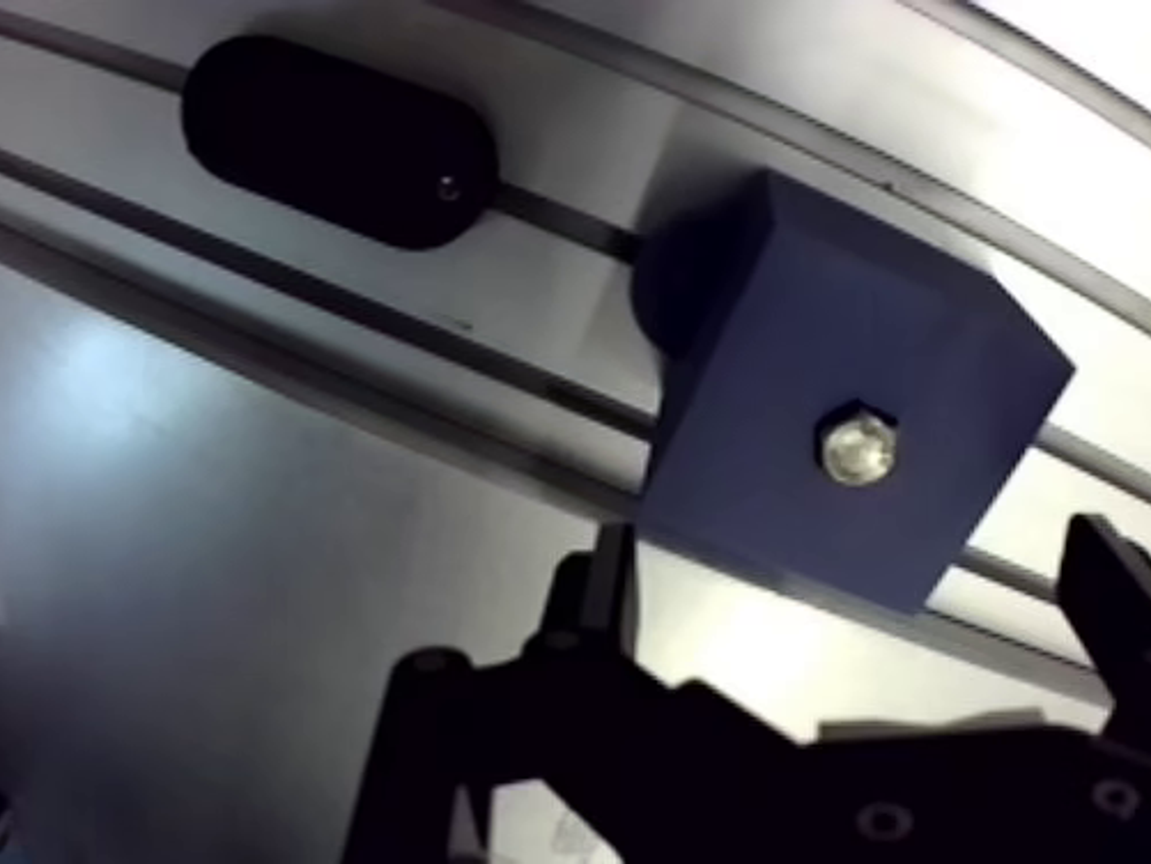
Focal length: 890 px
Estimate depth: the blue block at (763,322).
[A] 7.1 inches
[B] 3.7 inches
[A] 7.1 inches
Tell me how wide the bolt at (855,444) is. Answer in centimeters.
1.6 centimeters
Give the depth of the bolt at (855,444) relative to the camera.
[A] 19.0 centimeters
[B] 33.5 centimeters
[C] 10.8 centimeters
[A] 19.0 centimeters
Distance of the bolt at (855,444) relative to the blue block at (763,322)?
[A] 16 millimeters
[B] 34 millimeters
[B] 34 millimeters
